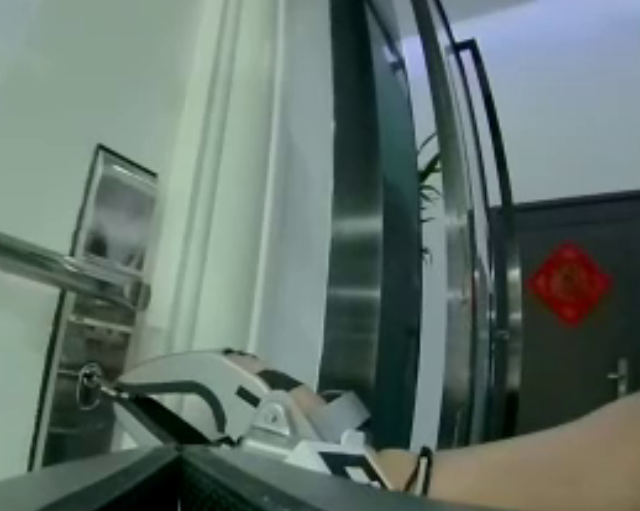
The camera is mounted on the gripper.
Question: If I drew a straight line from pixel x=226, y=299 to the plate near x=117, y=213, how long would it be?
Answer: ~0.133 meters.

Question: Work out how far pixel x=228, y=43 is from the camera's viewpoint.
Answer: ~0.423 meters.

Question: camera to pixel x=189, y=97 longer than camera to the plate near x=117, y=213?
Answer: Yes.

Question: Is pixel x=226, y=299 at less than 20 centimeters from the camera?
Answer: No.

